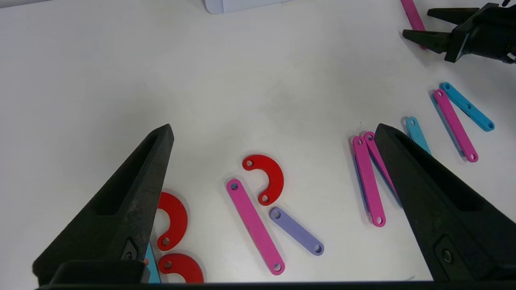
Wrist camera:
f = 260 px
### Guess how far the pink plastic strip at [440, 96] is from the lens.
The estimated depth of the pink plastic strip at [440, 96] from the camera is 0.429 meters.

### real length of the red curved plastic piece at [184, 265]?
The longest visible dimension of the red curved plastic piece at [184, 265] is 0.053 meters.

